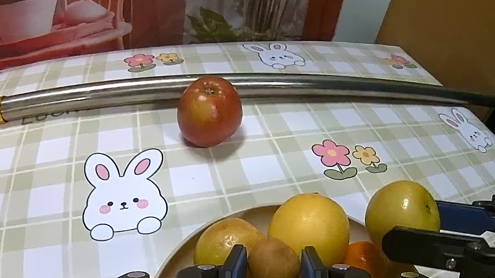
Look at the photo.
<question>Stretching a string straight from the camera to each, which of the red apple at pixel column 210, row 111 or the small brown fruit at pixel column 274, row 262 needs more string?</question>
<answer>the red apple</answer>
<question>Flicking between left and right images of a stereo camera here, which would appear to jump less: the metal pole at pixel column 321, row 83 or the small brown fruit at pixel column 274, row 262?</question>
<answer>the metal pole</answer>
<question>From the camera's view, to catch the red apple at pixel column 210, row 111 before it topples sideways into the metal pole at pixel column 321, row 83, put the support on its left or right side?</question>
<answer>right</answer>
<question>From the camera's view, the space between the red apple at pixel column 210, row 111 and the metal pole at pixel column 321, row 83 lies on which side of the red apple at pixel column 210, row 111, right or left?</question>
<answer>right</answer>
